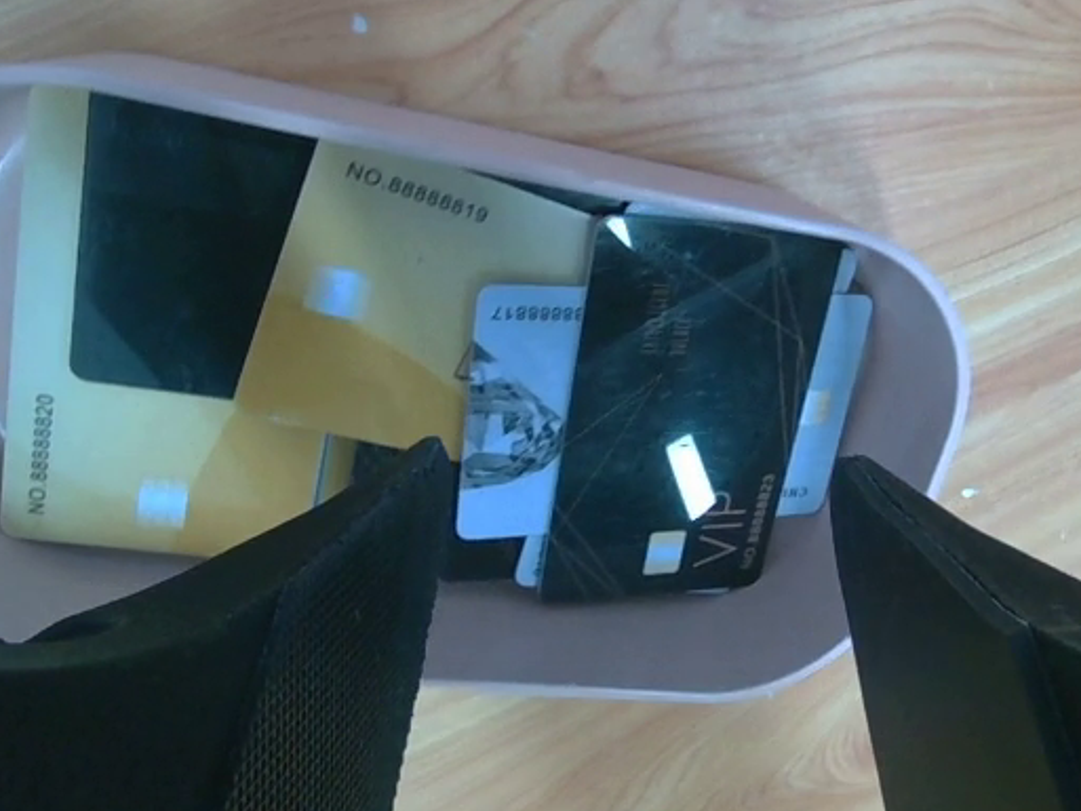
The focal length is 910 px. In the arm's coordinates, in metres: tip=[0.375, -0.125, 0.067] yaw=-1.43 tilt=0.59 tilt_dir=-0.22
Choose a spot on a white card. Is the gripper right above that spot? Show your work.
White card: pixel (525, 317)
Where the gripper would land: (604, 384)
Gap right in the picture ≈ -0.015 m
Gap up in the picture ≈ 0.015 m
Picture right, in the arm's axes = (cos(yaw), sin(yaw)) = (cos(-1.43), sin(-1.43)) = (0.140, -0.990)
Picture up, in the arm's axes = (-sin(yaw), cos(yaw)) = (0.990, 0.140)
Move = gap right × picture right + gap up × picture up = -0.015 × (0.140, -0.990) + 0.015 × (0.990, 0.140) = (0.013, 0.017) m
Target = tip + move = (0.375, -0.125) + (0.013, 0.017) = (0.388, -0.108) m
Distance to move = √(0.013² + 0.017²) = 0.021 m
Lined up (within 0.02 m)? 0.021 ≥ 0.02, so no
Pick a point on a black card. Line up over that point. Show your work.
Black card: pixel (711, 291)
Where the gripper would land: (604, 384)
Gap right in the picture ≈ 0.021 m
Gap up in the picture ≈ 0.017 m
Picture right, in the arm's axes = (cos(yaw), sin(yaw)) = (cos(-1.43), sin(-1.43)) = (0.140, -0.990)
Picture up, in the arm's axes = (-sin(yaw), cos(yaw)) = (0.990, 0.140)
Move = gap right × picture right + gap up × picture up = 0.021 × (0.140, -0.990) + 0.017 × (0.990, 0.140) = (0.020, -0.018) m
Target = tip + move = (0.375, -0.125) + (0.020, -0.018) = (0.395, -0.143) m
Distance to move = √(0.020² + (-0.018)²) = 0.027 m
Lined up to begin with (within 0.02 m)? 0.027 ≥ 0.02, so no
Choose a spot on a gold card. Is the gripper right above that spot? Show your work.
Gold card: pixel (414, 232)
Where the gripper would land: (604, 384)
Gap right in the picture ≈ -0.035 m
Gap up in the picture ≈ 0.032 m
Picture right, in the arm's axes = (cos(yaw), sin(yaw)) = (cos(-1.43), sin(-1.43)) = (0.140, -0.990)
Picture up, in the arm's axes = (-sin(yaw), cos(yaw)) = (0.990, 0.140)
Move = gap right × picture right + gap up × picture up = -0.035 × (0.140, -0.990) + 0.032 × (0.990, 0.140) = (0.027, 0.039) m
Target = tip + move = (0.375, -0.125) + (0.027, 0.039) = (0.402, -0.086) m
Distance to move = √(0.027² + 0.039²) = 0.047 m
Lined up (within 0.02 m)? 0.047 ≥ 0.02, so no
